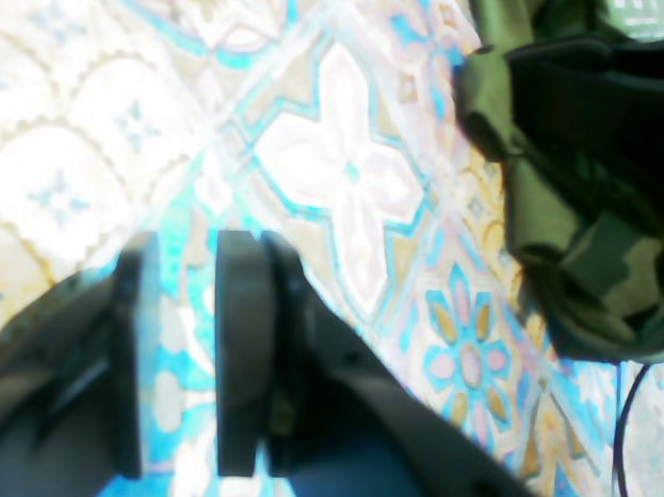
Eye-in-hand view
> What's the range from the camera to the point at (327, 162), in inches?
7.5 in
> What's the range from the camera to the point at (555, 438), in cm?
27.5 cm
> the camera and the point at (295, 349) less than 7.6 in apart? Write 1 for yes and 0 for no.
1
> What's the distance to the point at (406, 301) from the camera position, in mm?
209 mm
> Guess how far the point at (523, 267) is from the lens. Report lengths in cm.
28.7 cm
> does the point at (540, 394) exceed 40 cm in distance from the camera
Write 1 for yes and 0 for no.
0
